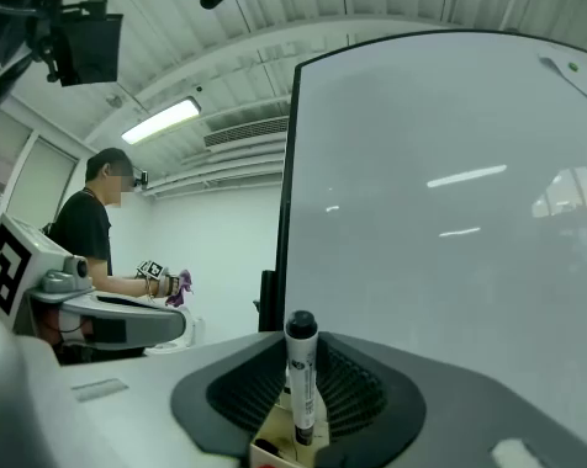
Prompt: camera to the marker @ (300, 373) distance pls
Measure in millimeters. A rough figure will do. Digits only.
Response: 97

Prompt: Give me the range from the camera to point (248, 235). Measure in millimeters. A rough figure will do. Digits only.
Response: 2789

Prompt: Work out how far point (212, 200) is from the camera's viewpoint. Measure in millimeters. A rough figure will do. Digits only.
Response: 3124

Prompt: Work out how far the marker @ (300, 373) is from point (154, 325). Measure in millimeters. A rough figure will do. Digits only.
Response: 120

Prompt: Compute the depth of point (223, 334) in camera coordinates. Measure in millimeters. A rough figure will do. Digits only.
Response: 2487

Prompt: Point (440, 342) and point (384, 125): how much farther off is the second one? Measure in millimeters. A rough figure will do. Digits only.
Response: 105

